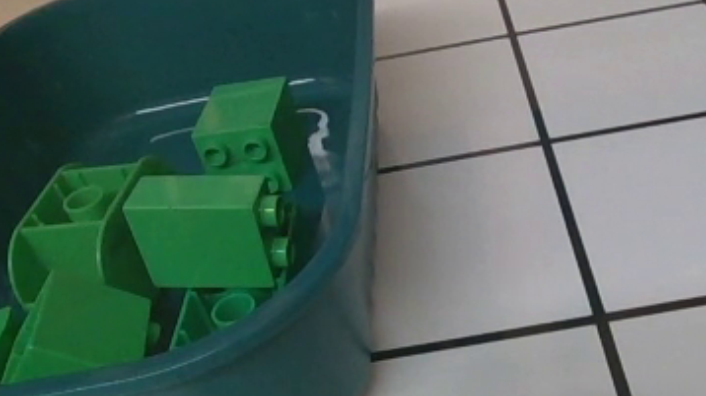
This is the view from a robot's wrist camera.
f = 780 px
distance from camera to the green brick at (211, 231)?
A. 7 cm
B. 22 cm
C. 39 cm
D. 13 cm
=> B.
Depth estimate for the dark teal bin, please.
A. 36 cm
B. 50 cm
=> A.
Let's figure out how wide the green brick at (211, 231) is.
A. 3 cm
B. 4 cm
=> B.
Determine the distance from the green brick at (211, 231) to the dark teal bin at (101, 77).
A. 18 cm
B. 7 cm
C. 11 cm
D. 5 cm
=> A.
